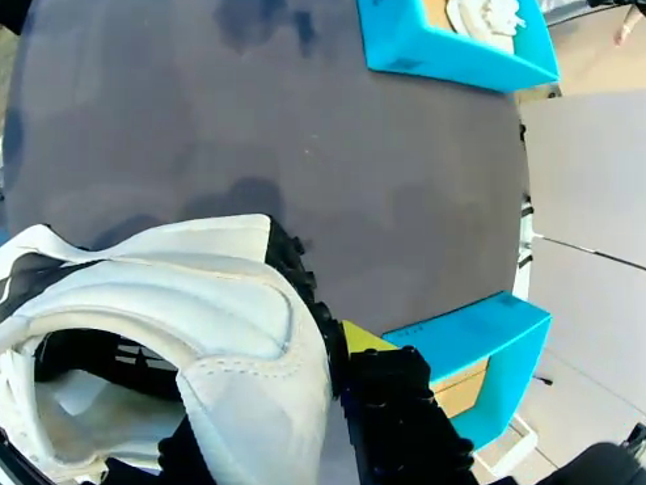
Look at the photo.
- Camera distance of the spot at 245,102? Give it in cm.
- 30.6 centimeters
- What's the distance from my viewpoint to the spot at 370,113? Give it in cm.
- 34.6 centimeters
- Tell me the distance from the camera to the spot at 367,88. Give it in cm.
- 33.6 centimeters
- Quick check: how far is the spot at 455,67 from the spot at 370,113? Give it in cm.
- 14.6 centimeters
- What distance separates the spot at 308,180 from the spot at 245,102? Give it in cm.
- 13.0 centimeters
